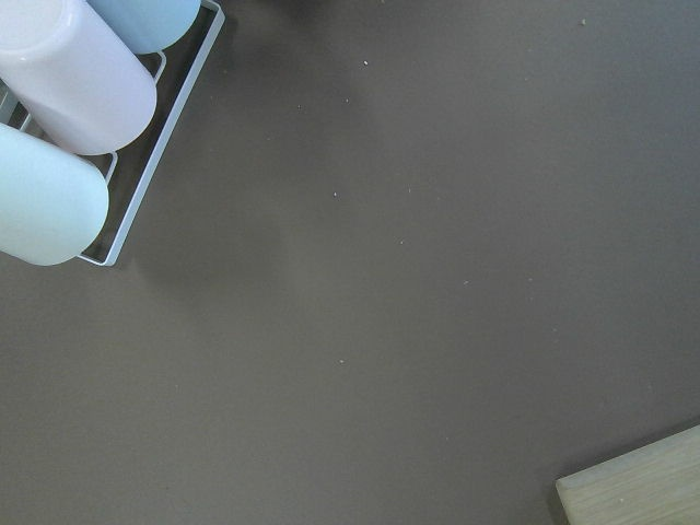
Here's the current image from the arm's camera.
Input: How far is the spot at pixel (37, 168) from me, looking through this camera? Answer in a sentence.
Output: It's about 275 millimetres away.
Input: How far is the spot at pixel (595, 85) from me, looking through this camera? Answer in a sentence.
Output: It's about 408 millimetres away.
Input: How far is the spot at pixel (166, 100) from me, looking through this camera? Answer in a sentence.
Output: It's about 402 millimetres away.
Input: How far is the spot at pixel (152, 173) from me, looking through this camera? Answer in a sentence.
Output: It's about 404 millimetres away.
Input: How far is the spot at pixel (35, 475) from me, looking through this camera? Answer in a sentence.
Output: It's about 393 millimetres away.
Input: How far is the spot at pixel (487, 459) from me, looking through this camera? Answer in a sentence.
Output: It's about 395 millimetres away.
